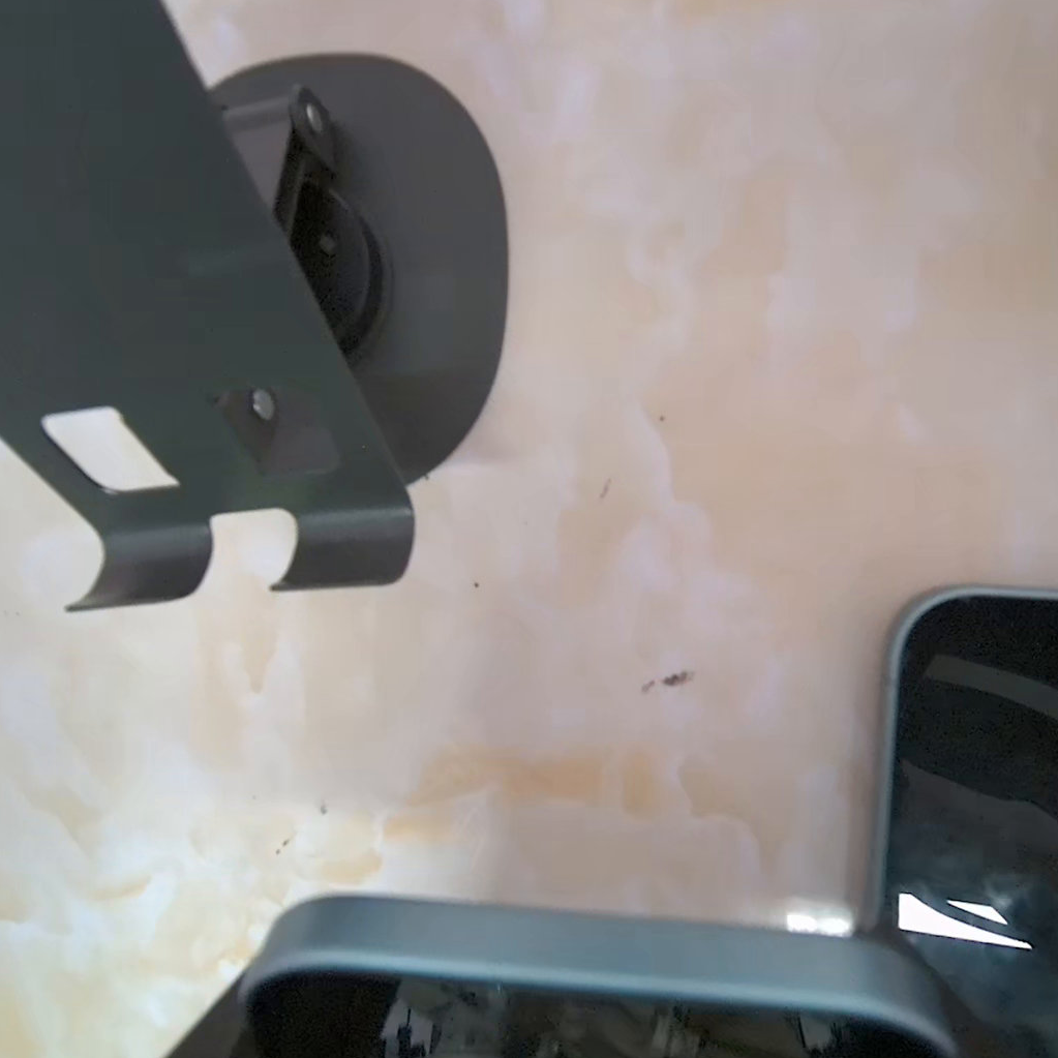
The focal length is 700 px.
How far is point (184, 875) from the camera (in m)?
0.155
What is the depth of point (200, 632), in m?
0.152
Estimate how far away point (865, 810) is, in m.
0.128
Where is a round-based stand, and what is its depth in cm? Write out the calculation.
Location: (416, 238)
Opposite edges: (317, 55), (487, 395)
Size in pixels = sqrt((487 - 317)^2 + (395 - 55)^2) = 380 px
Physical size ≈ 7.3 cm
Depth = focal length * physical size / size in pixels = 700 * 7.3 / 380 = 13.4 cm
